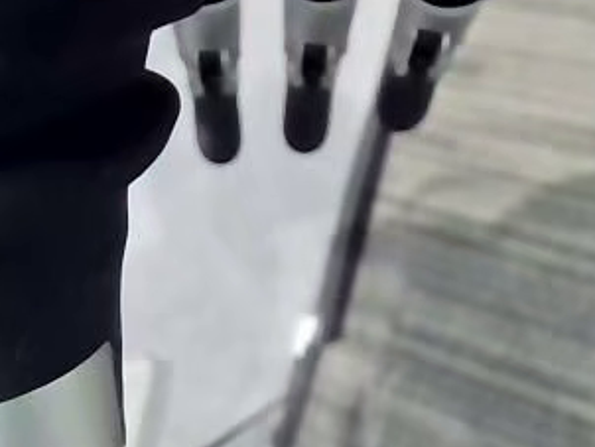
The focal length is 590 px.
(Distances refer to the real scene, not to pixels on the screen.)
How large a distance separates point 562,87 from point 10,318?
1.872 ft

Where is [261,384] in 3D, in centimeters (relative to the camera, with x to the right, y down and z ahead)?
(-3.5, 15.2, 55.8)

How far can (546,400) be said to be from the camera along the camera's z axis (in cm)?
55.3

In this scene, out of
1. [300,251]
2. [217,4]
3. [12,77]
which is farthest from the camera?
[300,251]

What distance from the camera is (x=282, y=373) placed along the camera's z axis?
0.60 m

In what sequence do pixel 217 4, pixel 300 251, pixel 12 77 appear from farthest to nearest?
pixel 300 251
pixel 217 4
pixel 12 77

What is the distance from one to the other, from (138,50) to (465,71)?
0.56 metres

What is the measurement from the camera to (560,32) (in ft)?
1.79

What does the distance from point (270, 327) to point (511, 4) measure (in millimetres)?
377

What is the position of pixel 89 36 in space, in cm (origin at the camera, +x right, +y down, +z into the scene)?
(-2.0, -1.8, 5.5)

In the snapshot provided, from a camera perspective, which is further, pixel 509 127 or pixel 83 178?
pixel 509 127

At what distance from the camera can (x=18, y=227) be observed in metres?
0.06

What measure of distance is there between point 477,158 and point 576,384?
0.745 feet

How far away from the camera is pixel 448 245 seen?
23.28 inches

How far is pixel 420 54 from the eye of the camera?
0.20 meters

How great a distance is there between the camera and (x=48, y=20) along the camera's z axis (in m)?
0.05

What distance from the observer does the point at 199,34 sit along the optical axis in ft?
0.47

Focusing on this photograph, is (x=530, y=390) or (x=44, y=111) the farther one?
(x=530, y=390)

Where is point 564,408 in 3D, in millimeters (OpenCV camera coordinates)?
(244, 169, 547)

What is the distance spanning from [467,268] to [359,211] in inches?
4.85

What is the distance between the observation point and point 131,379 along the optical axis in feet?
1.20

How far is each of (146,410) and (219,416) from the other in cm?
11.9

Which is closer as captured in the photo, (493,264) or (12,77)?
(12,77)
